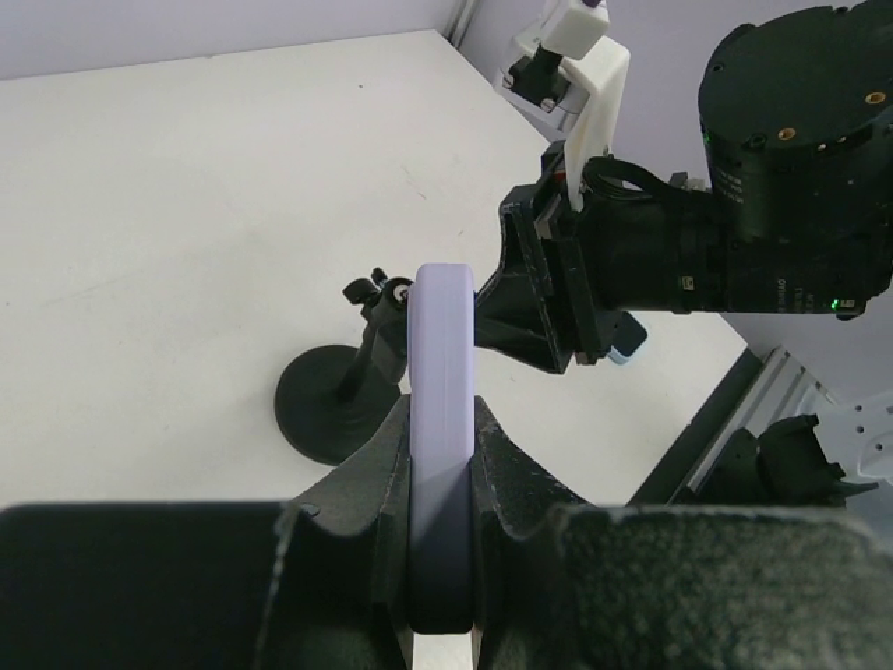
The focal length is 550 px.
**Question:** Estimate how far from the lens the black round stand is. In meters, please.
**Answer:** 0.462m

